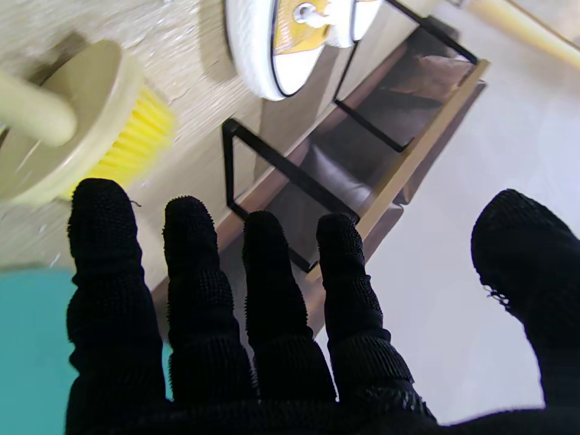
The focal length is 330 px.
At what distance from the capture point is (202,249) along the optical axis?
0.334ft

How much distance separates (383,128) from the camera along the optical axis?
614 mm

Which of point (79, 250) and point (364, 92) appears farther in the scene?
point (364, 92)

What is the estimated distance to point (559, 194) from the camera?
2.008 ft

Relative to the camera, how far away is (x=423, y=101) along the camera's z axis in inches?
25.74

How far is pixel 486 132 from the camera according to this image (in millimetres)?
658

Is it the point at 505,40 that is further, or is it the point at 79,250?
the point at 505,40

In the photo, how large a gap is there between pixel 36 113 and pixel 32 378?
0.116 meters

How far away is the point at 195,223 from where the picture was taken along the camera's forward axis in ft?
0.345

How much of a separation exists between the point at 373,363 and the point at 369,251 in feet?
1.435

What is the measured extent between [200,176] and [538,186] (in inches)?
23.87

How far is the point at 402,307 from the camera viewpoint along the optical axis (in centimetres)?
49.5

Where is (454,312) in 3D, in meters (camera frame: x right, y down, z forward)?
(0.240, 0.139, 0.497)

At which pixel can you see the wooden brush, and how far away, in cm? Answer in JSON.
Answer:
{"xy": [62, 121], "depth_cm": 12.6}

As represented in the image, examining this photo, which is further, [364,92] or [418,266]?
[364,92]

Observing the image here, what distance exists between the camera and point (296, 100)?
427 mm

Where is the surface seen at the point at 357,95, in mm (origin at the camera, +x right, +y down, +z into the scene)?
(130, -234, 638)

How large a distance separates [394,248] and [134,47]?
0.462 meters
